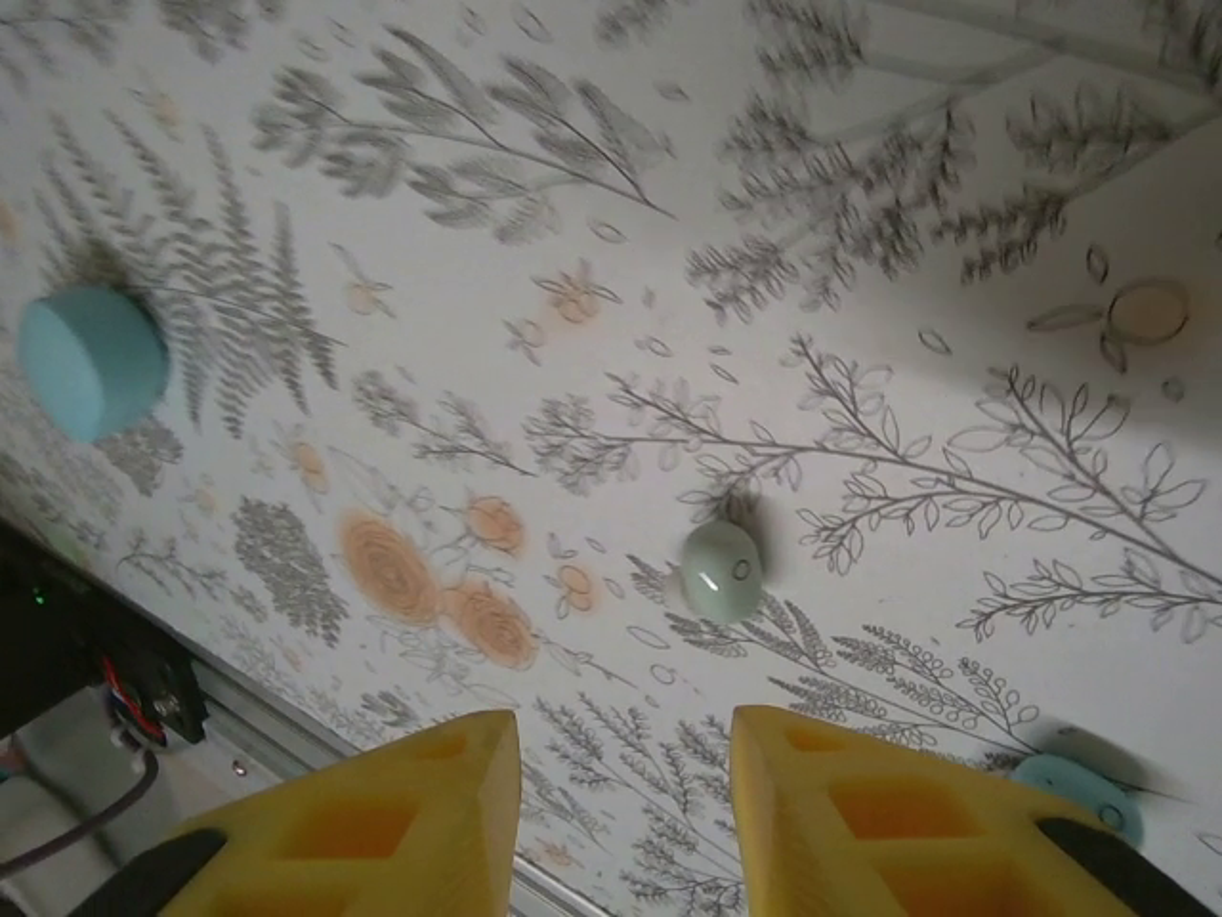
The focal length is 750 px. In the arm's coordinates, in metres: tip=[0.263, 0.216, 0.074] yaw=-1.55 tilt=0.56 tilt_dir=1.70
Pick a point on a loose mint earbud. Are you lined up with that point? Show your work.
Loose mint earbud: pixel (722, 570)
Spot straight below the gripper: (803, 499)
Error right in the image ~ -0.010 m
Error up in the image ~ -0.013 m
Image right, in the arm's axes = (cos(yaw), sin(yaw)) = (cos(-1.55), sin(-1.55)) = (0.021, -1.000)
Image up, in the arm's axes = (-sin(yaw), cos(yaw)) = (1.000, 0.021)
Move = error right * image right + error up * image up = -0.010 * (0.021, -1.000) + (-0.013) * (1.000, 0.021) = (-0.013, 0.010) m
New position = tip + move = (0.263, 0.216) + (-0.013, 0.010) = (0.250, 0.226) m
Distance to move = sqrt((-0.013)**2 + 0.010**2) = 0.016 m
Lined up (within 0.02 m)? 0.016 < 0.02, so yes
